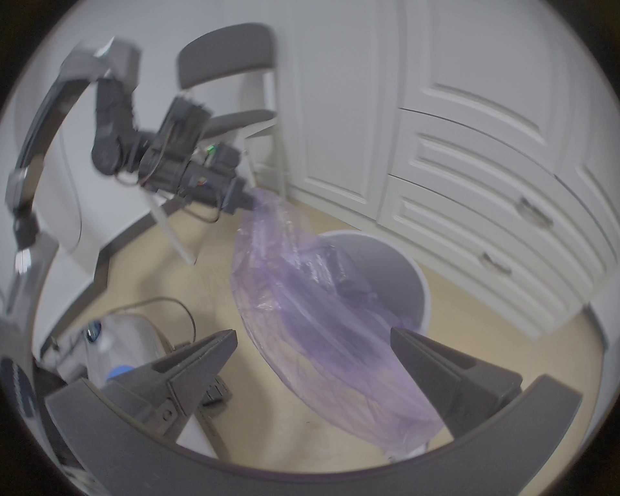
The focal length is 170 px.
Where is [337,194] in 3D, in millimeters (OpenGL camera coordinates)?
(107, 206, -625)

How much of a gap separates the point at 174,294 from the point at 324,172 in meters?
0.714

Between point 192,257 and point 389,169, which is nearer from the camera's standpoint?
point 389,169

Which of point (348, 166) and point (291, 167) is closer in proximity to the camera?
point (348, 166)

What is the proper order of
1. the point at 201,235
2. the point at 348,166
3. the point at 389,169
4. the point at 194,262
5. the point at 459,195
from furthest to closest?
the point at 201,235 → the point at 194,262 → the point at 348,166 → the point at 389,169 → the point at 459,195

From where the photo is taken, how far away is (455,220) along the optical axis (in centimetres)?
36.3

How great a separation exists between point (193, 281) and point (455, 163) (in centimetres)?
85.8

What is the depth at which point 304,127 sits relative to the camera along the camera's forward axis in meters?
0.529

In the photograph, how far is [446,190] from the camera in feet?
1.128

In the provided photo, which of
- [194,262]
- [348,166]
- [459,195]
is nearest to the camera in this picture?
[459,195]

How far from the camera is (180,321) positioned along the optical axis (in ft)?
1.373

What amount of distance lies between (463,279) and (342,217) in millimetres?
510

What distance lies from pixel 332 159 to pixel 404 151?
9.87 inches

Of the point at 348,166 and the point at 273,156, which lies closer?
the point at 348,166

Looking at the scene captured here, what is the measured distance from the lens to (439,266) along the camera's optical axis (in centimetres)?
48.1

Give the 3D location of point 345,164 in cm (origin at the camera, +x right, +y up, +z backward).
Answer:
(12.1, 28.1, -52.0)

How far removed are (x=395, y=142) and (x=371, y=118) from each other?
0.092 meters

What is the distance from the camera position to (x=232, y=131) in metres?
0.256

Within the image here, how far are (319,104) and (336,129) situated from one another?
4.12 inches

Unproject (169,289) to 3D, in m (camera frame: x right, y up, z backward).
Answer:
(-0.522, -0.152, -0.498)

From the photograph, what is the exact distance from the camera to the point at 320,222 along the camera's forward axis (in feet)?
2.347

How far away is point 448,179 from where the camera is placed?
0.324m

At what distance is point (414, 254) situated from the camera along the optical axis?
534 mm
